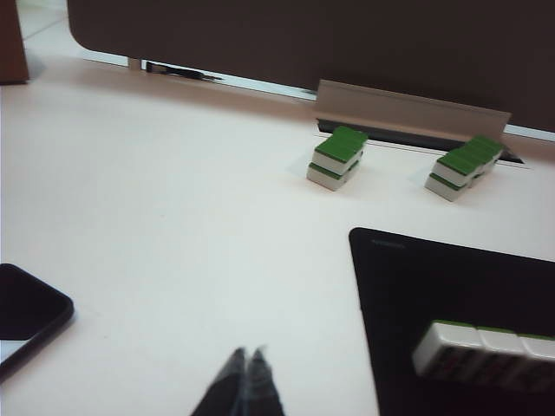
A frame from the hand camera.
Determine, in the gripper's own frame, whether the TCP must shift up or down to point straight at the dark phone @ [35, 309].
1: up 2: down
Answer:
2
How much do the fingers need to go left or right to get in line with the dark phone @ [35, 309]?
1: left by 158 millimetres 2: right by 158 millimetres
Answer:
1
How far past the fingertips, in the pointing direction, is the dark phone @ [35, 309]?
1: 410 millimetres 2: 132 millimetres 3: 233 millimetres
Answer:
2
